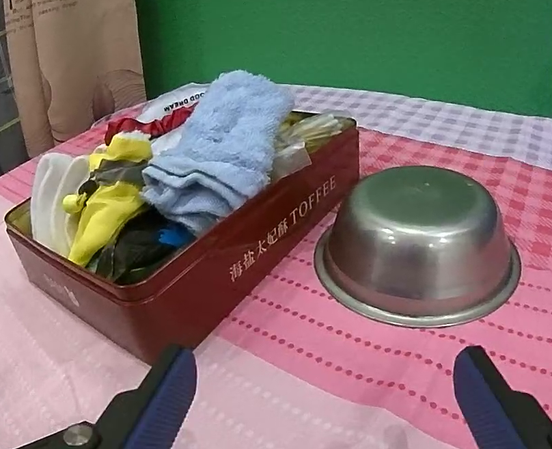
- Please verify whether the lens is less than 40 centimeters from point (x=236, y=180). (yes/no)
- Yes
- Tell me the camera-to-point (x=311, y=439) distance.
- Approximately 15.5 centimeters.
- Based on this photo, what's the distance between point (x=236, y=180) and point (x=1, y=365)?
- Just about 18.3 centimeters.
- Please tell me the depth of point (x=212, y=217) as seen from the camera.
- The camera is 22.8 centimeters from point (x=212, y=217).
